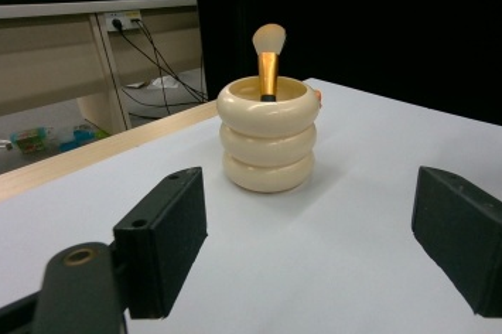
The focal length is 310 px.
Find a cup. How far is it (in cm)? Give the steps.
Position in the image: (266, 136)
Opposite edges: (219, 134), (316, 134)
Span in the image = 316 − 219 = 97 px
Real span ≈ 9.8 cm
Distance from the camera = focal length × real span / span in the image = 310 × 9.8 / 97 = 31.3 cm
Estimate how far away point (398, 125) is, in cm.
47.9
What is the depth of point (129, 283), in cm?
6.9
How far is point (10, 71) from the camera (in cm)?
124.8
